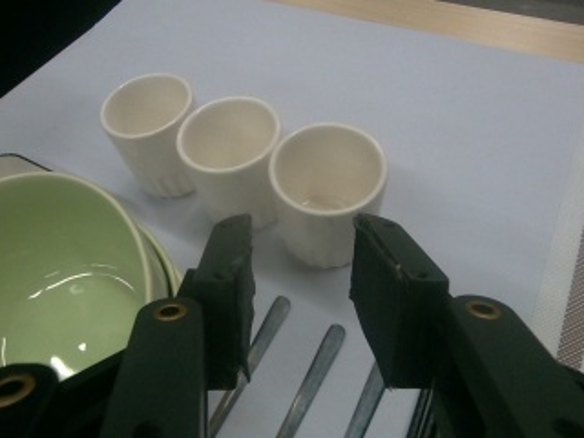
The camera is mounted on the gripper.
Q1. Is the bowl located at [22, 278] neither right of the centre nor in the exact middle of the photo?
A1. yes

Q2. Which way, right or left, should you tell someone standing in front of the camera and facing it to turn so the bowl located at [22, 278] is straight ahead?
A2. right

